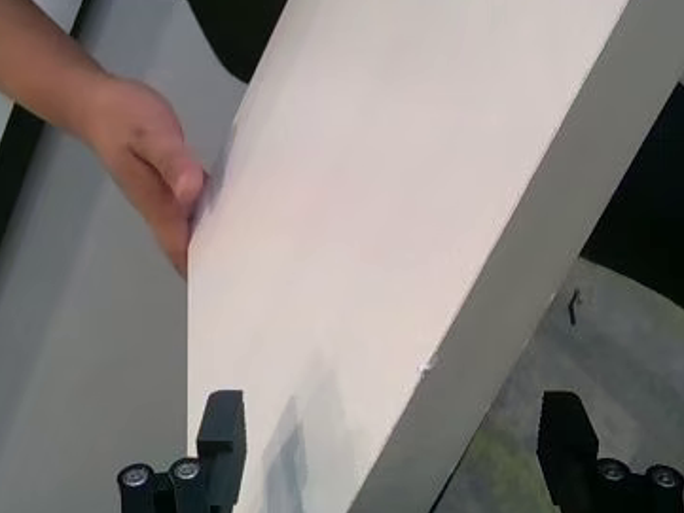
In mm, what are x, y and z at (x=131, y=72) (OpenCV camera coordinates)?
(-346, -303, 1212)

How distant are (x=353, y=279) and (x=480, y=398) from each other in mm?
55

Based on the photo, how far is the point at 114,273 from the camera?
1.31 meters

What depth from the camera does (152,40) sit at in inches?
47.31

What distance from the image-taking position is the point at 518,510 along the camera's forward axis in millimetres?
1335

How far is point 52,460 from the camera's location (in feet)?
4.60

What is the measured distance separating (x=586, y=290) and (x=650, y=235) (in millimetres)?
732

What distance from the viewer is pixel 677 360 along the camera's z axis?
3.650 ft

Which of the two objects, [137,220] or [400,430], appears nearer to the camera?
[400,430]

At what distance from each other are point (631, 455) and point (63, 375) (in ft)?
3.19

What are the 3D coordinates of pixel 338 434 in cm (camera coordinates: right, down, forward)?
(-0.1, 3.8, 16.1)

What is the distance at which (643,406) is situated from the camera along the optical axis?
1144 millimetres

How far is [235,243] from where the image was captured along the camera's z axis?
1.108 ft

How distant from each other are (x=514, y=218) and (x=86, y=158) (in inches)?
47.61

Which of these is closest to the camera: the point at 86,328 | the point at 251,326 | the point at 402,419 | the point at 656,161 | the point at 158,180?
the point at 402,419

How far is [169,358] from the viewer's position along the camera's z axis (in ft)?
4.54

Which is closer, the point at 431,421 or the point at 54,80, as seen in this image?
the point at 431,421

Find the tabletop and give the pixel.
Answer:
[468, 105]
